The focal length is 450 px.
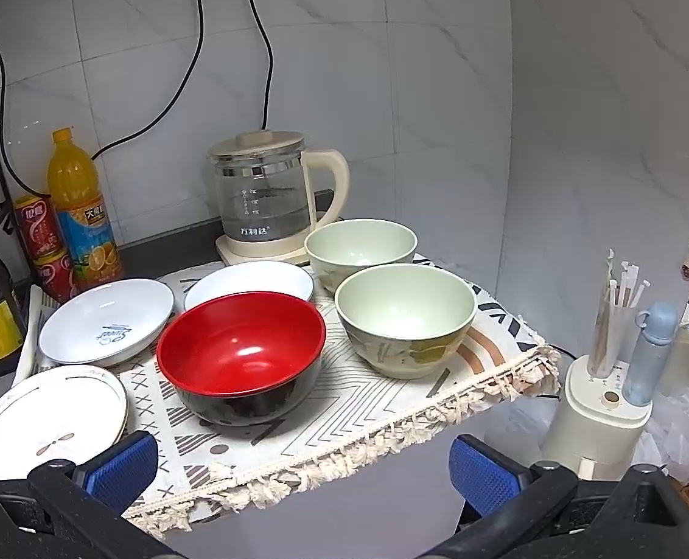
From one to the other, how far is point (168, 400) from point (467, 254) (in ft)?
3.187

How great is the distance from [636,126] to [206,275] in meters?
0.944

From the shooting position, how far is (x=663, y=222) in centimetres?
82.1

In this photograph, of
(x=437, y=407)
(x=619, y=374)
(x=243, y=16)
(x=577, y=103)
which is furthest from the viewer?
(x=577, y=103)

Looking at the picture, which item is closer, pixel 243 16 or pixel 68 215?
pixel 68 215

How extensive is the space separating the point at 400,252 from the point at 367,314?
5.62 inches

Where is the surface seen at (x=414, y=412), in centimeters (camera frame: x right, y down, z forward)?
(7.5, 13.9, 46.1)

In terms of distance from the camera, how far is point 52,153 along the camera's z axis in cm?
62.8

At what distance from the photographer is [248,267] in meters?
0.676

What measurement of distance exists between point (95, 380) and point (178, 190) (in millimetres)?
423

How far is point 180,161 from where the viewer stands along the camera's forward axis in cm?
76.1

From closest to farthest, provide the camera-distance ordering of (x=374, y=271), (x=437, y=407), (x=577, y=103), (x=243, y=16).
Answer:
1. (x=437, y=407)
2. (x=374, y=271)
3. (x=243, y=16)
4. (x=577, y=103)

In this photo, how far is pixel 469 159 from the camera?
43.70 inches

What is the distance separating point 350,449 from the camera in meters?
0.432

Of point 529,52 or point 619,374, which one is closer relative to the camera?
point 619,374

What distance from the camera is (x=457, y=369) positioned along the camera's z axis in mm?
504

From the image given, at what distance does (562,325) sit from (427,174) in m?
0.566

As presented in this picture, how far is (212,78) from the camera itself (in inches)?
28.57

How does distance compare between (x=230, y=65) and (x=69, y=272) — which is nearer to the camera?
(x=69, y=272)

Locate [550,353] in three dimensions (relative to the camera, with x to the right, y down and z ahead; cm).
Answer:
(26.6, 8.9, 53.5)

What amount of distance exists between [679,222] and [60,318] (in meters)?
1.182

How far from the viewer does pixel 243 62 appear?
0.740 meters

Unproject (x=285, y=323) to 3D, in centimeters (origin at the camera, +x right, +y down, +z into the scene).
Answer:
(-6.5, 4.9, 49.7)
